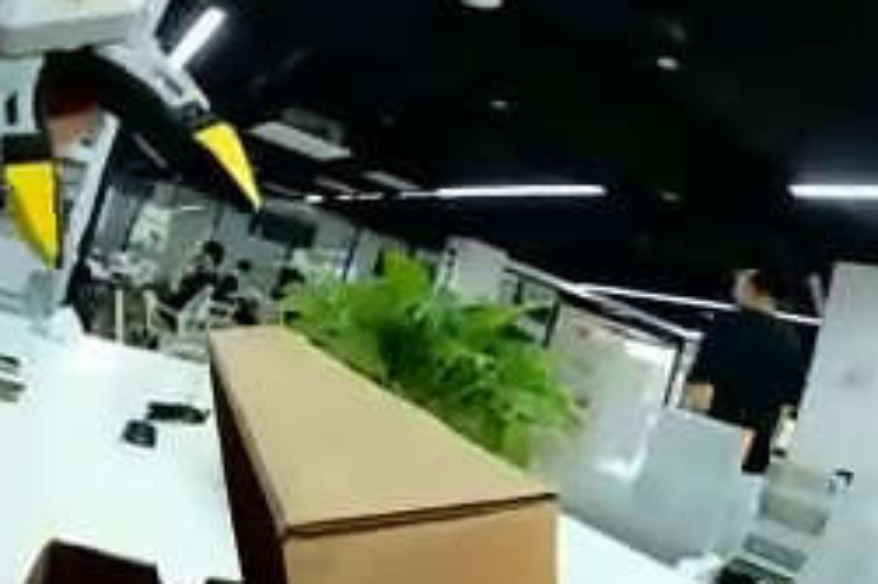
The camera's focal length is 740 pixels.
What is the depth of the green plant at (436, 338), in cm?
84.5
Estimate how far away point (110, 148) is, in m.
2.21
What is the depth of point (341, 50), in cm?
441.7
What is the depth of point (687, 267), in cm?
523.0
